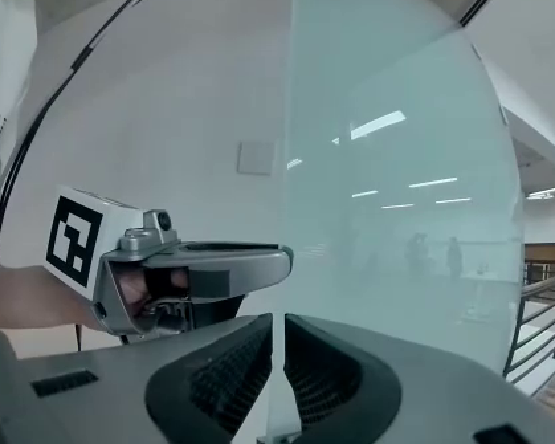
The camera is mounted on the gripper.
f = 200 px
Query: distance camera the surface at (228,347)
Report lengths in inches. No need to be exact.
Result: Roughly 3 in.
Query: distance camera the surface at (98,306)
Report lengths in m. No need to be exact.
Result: About 0.11 m.
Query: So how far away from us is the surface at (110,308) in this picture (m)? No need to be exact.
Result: That's 0.11 m.
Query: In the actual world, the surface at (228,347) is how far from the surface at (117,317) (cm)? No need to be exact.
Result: Around 10 cm, point to point.
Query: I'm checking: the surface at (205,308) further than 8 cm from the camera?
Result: yes
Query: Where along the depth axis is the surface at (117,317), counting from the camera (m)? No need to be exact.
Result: Roughly 0.11 m.
